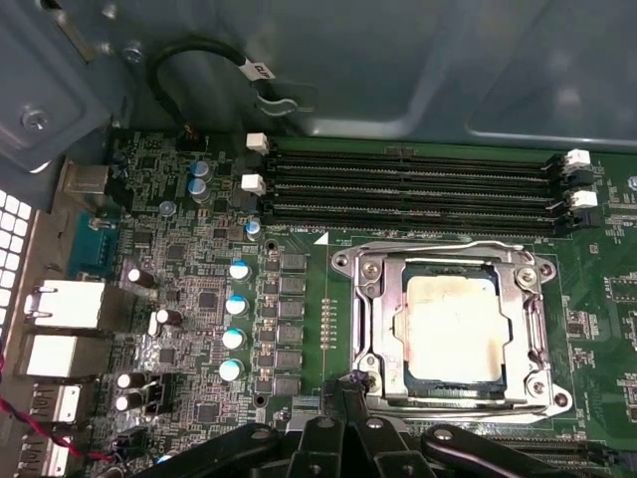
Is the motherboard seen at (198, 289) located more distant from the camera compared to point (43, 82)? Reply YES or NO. YES
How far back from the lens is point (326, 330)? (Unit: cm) Point (326, 330) sits about 17.2 centimeters away.
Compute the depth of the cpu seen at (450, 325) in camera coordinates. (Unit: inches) That's 6.5 inches.
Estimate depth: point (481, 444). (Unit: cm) Roughly 9.9 centimeters.
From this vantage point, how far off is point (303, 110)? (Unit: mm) Somewhere near 184 millimeters.
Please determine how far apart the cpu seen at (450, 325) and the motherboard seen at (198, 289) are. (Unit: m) Close to 0.110 meters.
